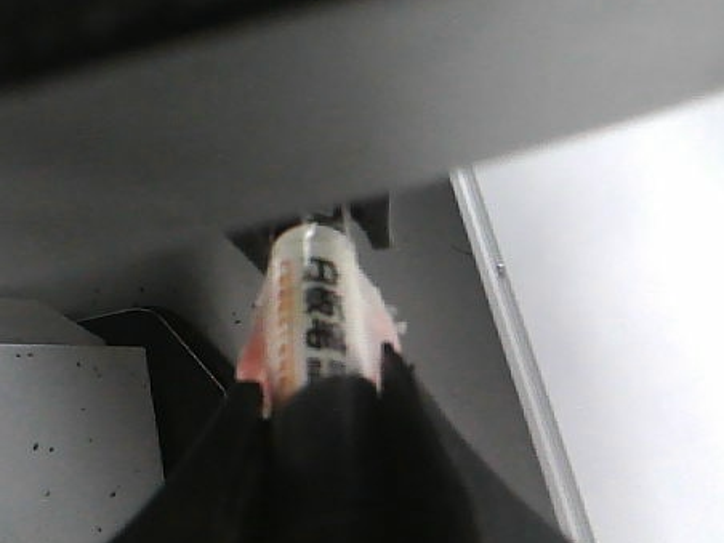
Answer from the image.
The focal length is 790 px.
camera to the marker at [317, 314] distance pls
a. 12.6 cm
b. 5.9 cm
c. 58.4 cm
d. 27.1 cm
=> a. 12.6 cm
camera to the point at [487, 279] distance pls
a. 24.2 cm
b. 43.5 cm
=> b. 43.5 cm
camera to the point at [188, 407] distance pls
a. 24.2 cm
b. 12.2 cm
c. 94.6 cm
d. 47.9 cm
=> c. 94.6 cm
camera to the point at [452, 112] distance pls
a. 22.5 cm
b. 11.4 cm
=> b. 11.4 cm
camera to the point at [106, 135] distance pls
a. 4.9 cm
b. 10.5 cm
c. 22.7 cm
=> b. 10.5 cm
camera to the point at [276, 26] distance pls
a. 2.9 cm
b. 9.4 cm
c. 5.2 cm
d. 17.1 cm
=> b. 9.4 cm
